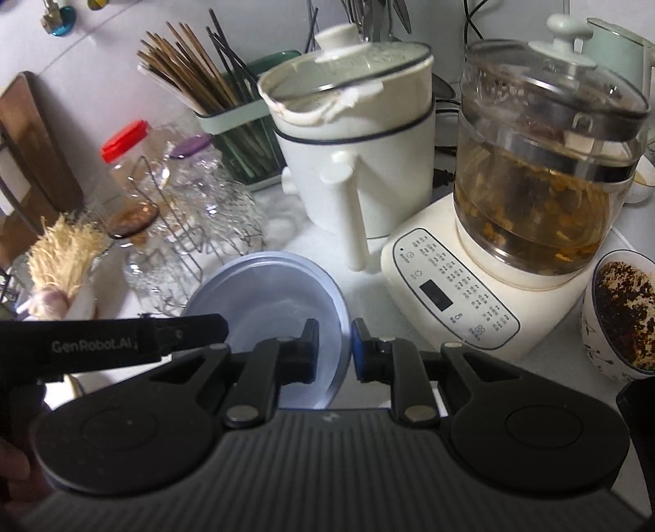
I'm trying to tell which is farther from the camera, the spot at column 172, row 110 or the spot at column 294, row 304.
the spot at column 172, row 110
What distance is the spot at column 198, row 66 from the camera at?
roughly 32.0 cm
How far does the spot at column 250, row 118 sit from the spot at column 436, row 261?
roughly 28.8 cm
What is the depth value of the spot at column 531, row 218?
roughly 18.0 cm
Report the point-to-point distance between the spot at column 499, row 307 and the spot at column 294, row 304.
roughly 16.4 cm
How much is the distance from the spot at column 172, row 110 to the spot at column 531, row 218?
roughly 50.7 cm
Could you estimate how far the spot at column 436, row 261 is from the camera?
roughly 26.1 cm
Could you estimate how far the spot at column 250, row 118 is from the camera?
roughly 35.9 cm
